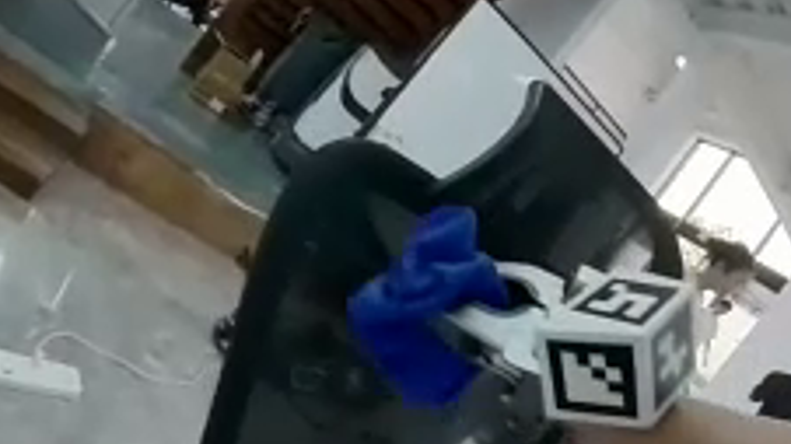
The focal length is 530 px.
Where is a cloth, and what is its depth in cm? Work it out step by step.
Position in the image: (421, 295)
Edges: (381, 376), (484, 257)
Apparent size = sqrt((484 - 381)^2 + (376 - 257)^2) = 157 px
True size: about 12.2 cm
Depth = focal length * true size / apparent size = 530 * 12.2 / 157 = 41.2 cm
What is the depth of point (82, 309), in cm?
138.1
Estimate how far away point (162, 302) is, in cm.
174.2
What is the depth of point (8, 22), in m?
1.926
